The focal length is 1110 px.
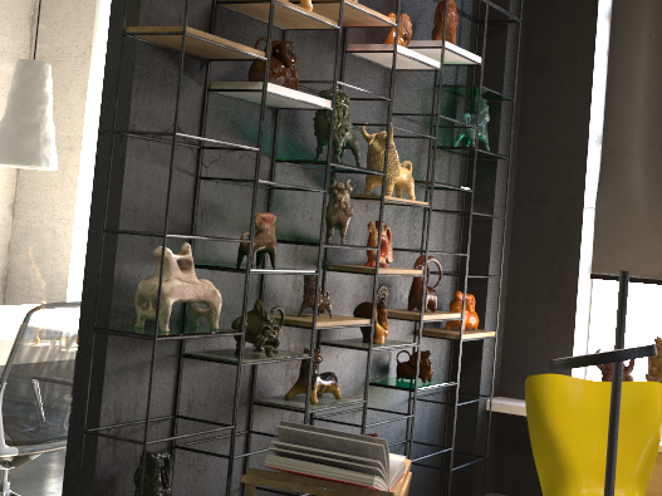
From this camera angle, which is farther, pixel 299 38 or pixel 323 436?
pixel 299 38

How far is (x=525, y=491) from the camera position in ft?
21.3

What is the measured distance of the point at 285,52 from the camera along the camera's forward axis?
432cm

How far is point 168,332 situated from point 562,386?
77.2 inches

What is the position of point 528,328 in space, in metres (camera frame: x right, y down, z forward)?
(1.16, 0.47, 6.50)

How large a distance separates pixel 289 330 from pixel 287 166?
72 centimetres

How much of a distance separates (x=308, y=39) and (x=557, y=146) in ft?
7.15

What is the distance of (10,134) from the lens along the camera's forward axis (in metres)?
3.52

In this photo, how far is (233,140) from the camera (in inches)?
174

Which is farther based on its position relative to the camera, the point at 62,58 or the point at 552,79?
the point at 552,79

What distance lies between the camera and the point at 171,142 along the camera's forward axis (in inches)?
160

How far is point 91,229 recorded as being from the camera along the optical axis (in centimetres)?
387

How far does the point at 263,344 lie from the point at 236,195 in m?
0.64

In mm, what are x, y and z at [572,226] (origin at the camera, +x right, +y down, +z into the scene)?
(1400, -123, 6382)

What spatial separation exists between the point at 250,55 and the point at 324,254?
134cm

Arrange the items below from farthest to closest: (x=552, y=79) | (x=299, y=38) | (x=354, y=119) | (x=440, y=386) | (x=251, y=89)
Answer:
(x=552, y=79)
(x=440, y=386)
(x=354, y=119)
(x=299, y=38)
(x=251, y=89)

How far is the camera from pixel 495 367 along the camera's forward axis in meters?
6.51

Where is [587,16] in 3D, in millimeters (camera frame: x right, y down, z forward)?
(1502, -1354, 6366)

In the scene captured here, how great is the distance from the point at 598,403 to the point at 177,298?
2.14m

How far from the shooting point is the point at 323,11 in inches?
188

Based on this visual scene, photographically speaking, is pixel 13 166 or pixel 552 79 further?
pixel 552 79

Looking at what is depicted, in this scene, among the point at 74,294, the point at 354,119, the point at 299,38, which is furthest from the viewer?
the point at 354,119

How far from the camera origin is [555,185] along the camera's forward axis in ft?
21.1
